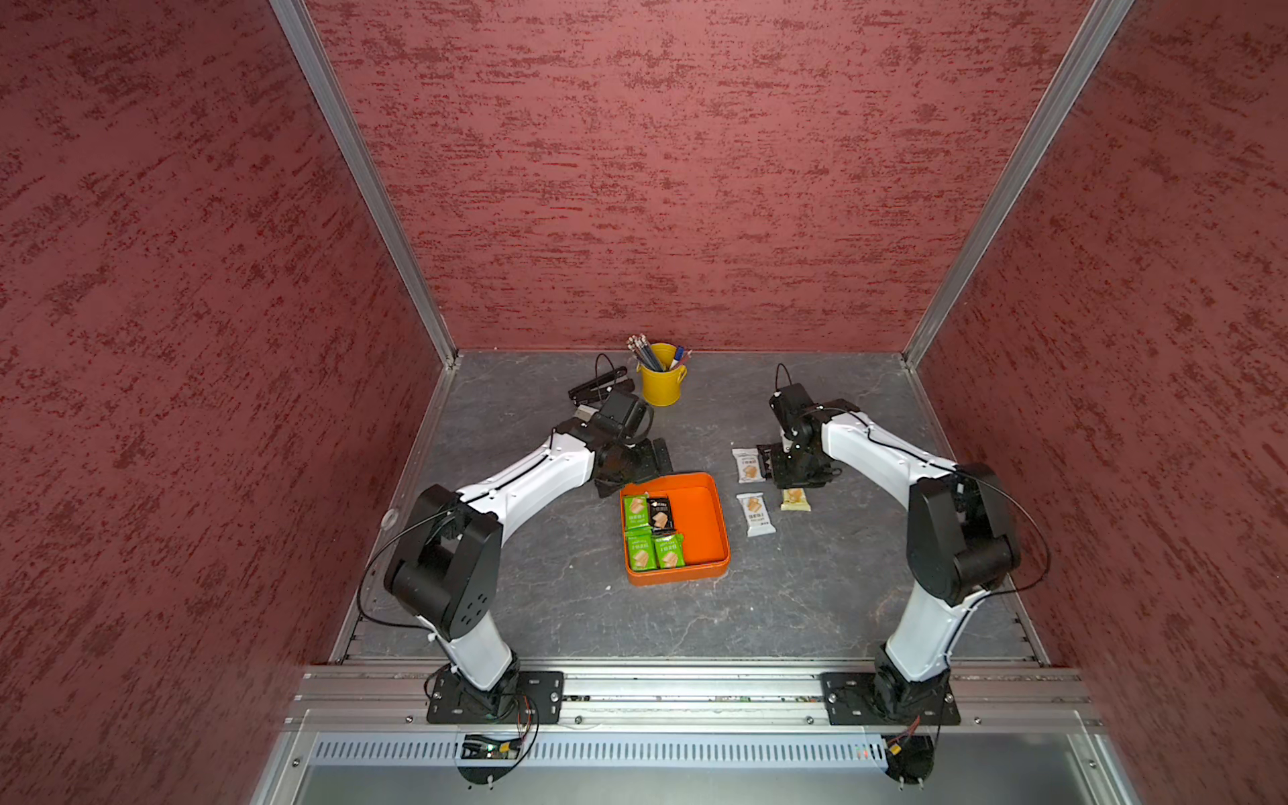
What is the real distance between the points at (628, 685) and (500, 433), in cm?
57.1
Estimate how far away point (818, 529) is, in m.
0.942
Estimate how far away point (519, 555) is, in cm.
90.2
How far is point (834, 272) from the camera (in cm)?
108.9
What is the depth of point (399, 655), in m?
0.801
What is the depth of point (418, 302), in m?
1.113
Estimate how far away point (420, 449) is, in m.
1.107
